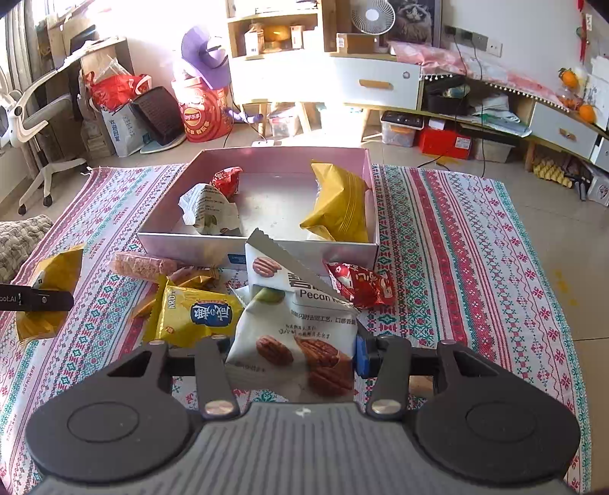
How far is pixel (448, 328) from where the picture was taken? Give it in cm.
Pixel (448, 328) sits about 22.8 centimetres away.
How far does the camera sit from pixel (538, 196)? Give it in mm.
Looks like 913 millimetres.
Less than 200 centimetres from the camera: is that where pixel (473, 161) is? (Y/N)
Y
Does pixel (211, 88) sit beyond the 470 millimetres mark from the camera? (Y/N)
Y
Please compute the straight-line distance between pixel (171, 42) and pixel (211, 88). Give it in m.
That's roughly 0.488 metres.
